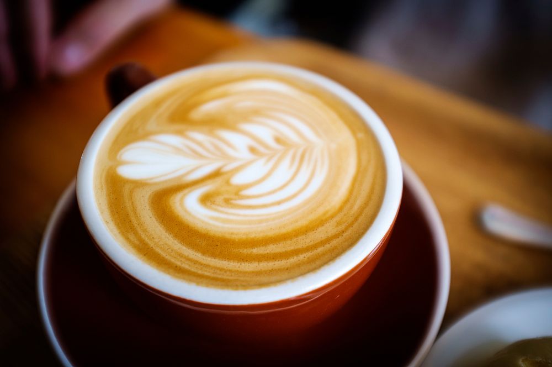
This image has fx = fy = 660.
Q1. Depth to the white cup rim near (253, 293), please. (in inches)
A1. That's 7.6 in.

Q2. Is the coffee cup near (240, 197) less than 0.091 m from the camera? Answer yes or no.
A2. no

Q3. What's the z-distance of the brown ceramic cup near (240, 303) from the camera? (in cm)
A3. Estimated at 19.3 cm.

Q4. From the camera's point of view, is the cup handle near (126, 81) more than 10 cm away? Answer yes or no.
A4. yes

